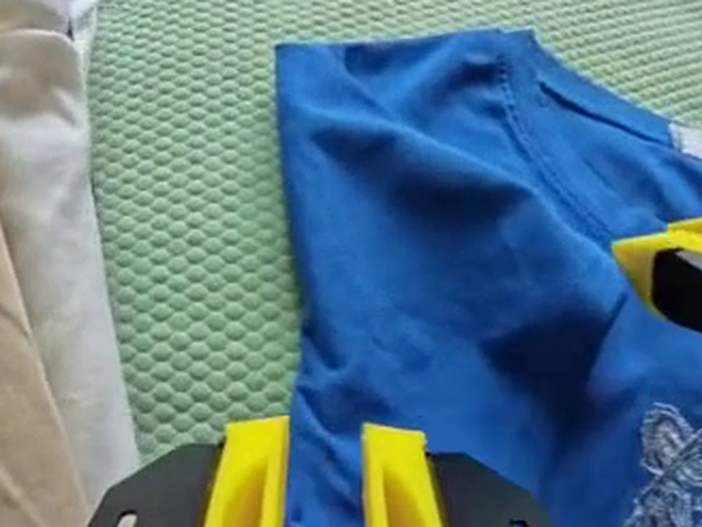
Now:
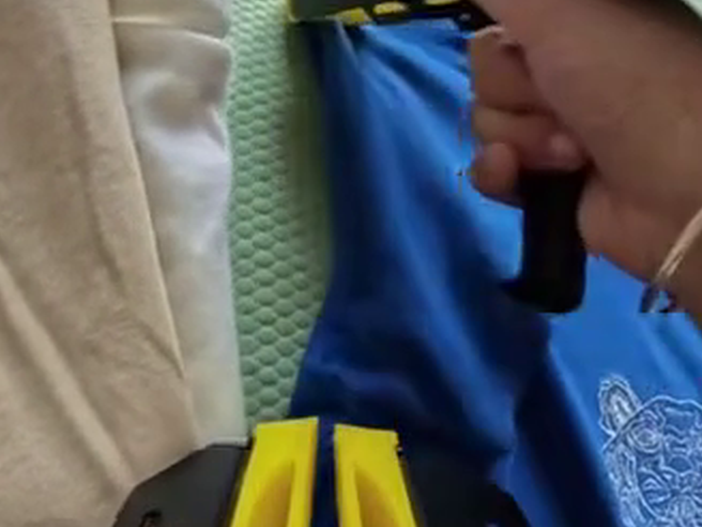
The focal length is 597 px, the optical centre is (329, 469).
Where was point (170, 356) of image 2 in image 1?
[11, 316]
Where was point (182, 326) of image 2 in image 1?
[29, 290]
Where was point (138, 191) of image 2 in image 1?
out of view
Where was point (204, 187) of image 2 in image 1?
[47, 161]
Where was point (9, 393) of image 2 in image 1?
out of view
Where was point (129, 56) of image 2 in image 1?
out of view
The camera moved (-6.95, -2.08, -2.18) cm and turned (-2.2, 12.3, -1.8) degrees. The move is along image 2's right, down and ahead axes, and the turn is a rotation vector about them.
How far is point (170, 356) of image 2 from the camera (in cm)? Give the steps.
Same point in image 1: (11, 316)
Lens distortion: too large to triangulate
Depth by eye ≈ 13.5 cm
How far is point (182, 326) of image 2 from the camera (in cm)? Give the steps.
Same point in image 1: (29, 290)
Lens distortion: too large to triangulate
Depth by eye ≈ 14.2 cm
